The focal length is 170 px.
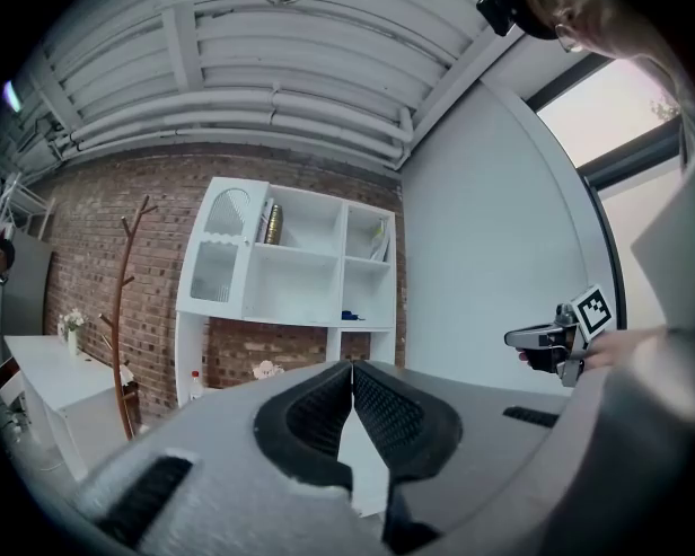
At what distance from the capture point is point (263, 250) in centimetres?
74.8

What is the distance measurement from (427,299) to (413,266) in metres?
0.282

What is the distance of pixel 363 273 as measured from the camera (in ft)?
3.545

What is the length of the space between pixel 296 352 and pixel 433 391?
1.026 meters

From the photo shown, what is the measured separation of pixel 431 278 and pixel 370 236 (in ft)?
1.635

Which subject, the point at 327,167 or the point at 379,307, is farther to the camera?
the point at 327,167

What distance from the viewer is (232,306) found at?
23.71 inches

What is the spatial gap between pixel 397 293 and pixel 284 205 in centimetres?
96.5

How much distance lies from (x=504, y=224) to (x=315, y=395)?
0.983 metres

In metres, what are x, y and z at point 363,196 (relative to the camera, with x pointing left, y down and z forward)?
(-0.132, -0.662, 1.306)

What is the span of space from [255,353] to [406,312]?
1058mm

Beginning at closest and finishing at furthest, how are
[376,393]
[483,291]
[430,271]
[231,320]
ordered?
[376,393] → [483,291] → [231,320] → [430,271]

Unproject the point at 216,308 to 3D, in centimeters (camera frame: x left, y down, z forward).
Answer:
(52.4, 12.1, 57.9)

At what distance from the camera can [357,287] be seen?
3.459 ft

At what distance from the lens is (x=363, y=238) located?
1.139 metres

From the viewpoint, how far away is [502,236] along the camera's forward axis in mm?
629

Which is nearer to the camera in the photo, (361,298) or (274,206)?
(274,206)

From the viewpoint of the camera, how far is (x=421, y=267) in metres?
1.151

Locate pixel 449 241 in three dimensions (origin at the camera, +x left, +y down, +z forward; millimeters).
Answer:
(-623, -222, 940)

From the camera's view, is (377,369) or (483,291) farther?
(483,291)

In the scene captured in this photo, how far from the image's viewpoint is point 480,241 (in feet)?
2.453

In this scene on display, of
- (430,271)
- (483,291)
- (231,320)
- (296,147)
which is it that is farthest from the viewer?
(296,147)

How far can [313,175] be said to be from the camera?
1.199 metres
